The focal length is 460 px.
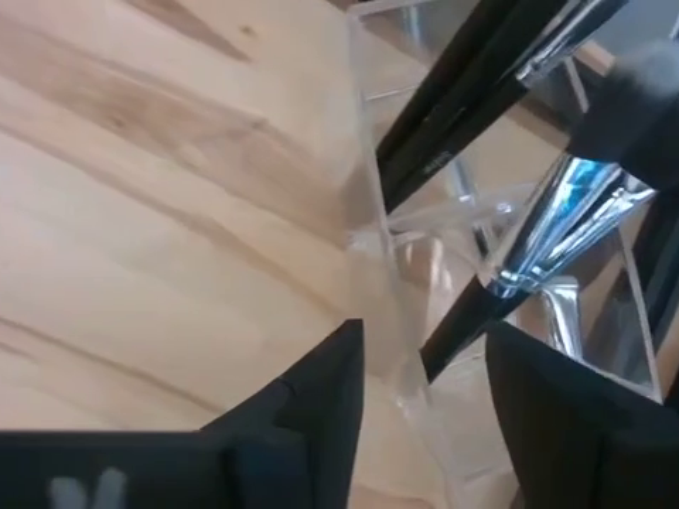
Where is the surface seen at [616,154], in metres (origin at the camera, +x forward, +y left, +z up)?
(0.105, -0.067, 0.024)

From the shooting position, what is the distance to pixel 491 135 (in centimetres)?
20.1

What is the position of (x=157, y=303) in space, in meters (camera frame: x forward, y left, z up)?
(0.185, 0.070, -0.019)

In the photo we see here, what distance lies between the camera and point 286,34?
0.613 ft

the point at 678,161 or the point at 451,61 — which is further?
the point at 451,61

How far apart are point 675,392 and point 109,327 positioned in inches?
10.14

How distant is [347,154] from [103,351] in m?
0.12

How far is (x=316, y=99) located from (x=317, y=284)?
0.08 metres

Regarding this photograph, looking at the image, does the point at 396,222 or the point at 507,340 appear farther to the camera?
the point at 396,222

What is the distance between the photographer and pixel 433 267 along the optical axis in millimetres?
198

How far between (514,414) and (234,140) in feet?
0.48

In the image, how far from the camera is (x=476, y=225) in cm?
20.0

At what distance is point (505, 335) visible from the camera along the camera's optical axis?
0.304 feet

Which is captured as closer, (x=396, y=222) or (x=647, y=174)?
(x=647, y=174)

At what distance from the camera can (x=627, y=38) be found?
20.8 centimetres

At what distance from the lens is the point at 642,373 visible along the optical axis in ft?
0.66

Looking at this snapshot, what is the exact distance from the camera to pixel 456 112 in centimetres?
13.5
